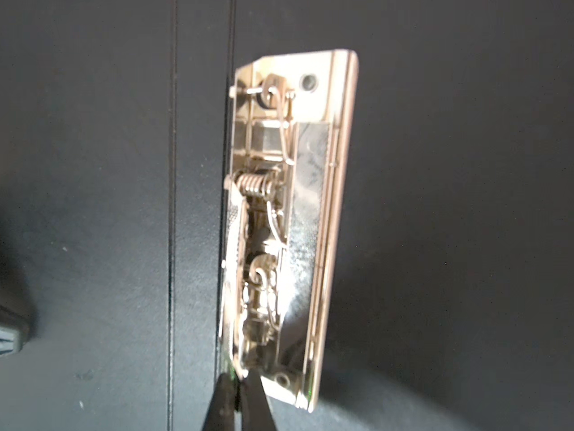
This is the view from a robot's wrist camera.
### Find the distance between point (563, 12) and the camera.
0.083 metres

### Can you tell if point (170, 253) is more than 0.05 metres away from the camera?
yep

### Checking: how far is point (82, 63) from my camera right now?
0.106 metres

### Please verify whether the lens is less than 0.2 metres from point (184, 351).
yep

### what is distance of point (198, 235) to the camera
0.111 metres

